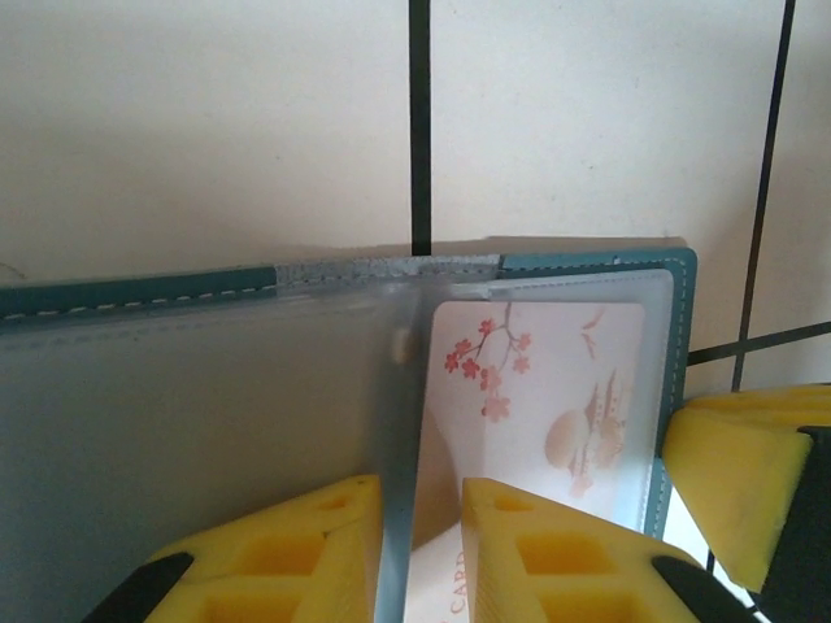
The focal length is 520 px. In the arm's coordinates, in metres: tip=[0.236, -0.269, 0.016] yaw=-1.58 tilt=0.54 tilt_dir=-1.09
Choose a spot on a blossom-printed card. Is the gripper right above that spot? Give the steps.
Blossom-printed card: at (533, 379)
Where the gripper would land: (405, 485)
Error right in the image ≈ 0.029 m
Error up in the image ≈ 0.017 m
Image right, in the arm's axes = (cos(yaw), sin(yaw)) = (cos(-1.58), sin(-1.58)) = (-0.009, -1.000)
Image up, in the arm's axes = (-sin(yaw), cos(yaw)) = (1.000, -0.009)
Move = error right · image right + error up · image up = 0.029 · (-0.009, -1.000) + 0.017 · (1.000, -0.009) = (0.017, -0.029) m
Target = tip + move = (0.236, -0.269) + (0.017, -0.029) = (0.253, -0.298) m
Distance to move = √(0.017² + (-0.029)²) = 0.034 m
Lined up (within 0.02 m)? 0.034 ≥ 0.02, so no
